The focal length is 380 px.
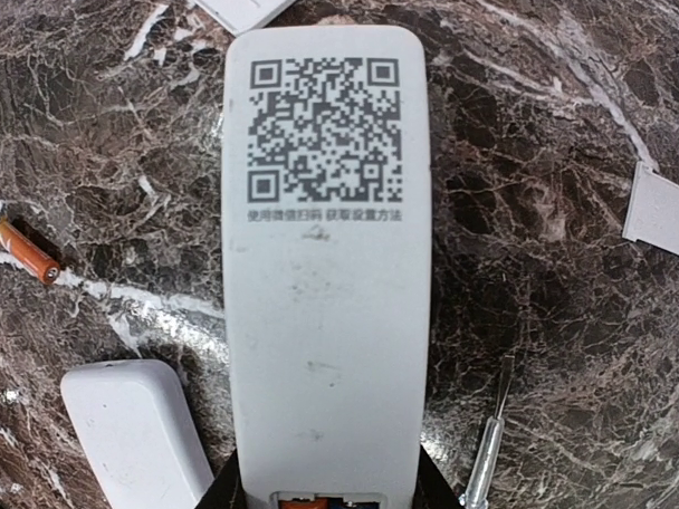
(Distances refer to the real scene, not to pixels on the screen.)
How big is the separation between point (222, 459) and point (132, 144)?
0.353 feet

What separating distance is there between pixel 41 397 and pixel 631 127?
27.3cm

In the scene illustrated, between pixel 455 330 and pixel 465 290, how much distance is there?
0.043 feet

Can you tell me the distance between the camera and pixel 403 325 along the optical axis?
62mm

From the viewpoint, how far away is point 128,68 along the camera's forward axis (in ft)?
0.382

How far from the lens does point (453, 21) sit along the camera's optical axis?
0.105m

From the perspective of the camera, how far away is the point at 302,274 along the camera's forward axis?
0.061 metres

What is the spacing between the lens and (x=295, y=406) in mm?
63

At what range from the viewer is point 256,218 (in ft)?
0.198

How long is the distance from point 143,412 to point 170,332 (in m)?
0.030

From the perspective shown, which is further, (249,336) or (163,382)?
(163,382)

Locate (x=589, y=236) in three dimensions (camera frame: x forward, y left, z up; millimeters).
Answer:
(107, -82, 6)

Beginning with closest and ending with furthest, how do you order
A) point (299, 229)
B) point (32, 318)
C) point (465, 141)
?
point (299, 229) → point (465, 141) → point (32, 318)

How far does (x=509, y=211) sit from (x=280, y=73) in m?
0.082

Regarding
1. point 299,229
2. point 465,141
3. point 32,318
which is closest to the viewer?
point 299,229

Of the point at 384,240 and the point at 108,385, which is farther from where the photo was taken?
the point at 108,385

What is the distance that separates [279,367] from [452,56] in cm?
10.3

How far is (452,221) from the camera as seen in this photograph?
4.39 inches

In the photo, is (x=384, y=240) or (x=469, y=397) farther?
(x=469, y=397)

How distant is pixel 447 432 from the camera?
11.8cm

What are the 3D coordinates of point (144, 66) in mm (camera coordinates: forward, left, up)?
(116, 71, 69)

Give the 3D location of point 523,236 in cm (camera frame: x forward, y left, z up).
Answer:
(11.0, -5.7, 0.6)

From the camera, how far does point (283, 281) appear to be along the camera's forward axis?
2.41 inches
